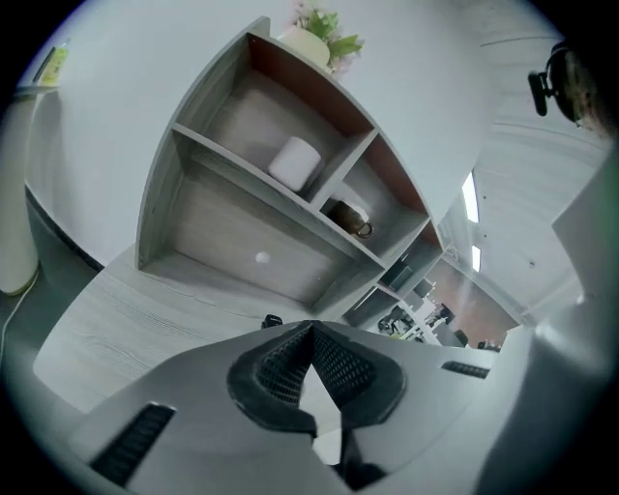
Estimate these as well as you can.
**If I drew a straight line from the spot at <311, 220> to the spot at <340, 214>, how long would it be, in centimeters?**
8.9 cm

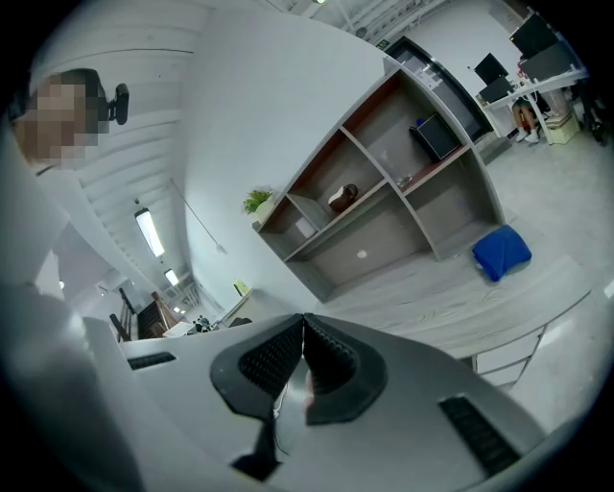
**If I drew a straight line from the spot at <189, 225> to the spot at <311, 186>, how long would it be, in centimeters?**
214.6 cm

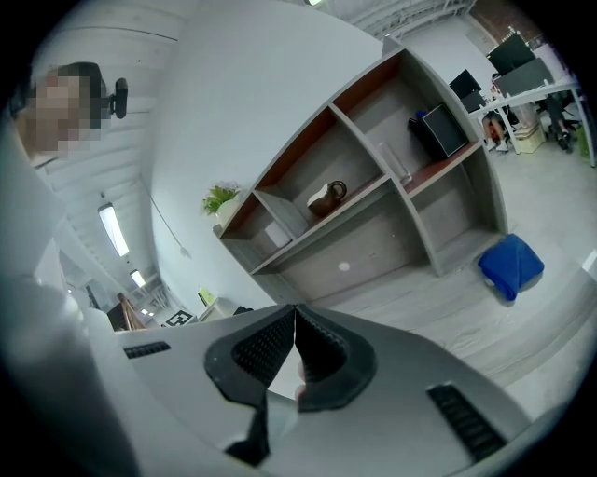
**If I drew a straight line from the spot at <373, 201> to the spot at <267, 304>, how long would it be, in centimeters?**
98.5 cm

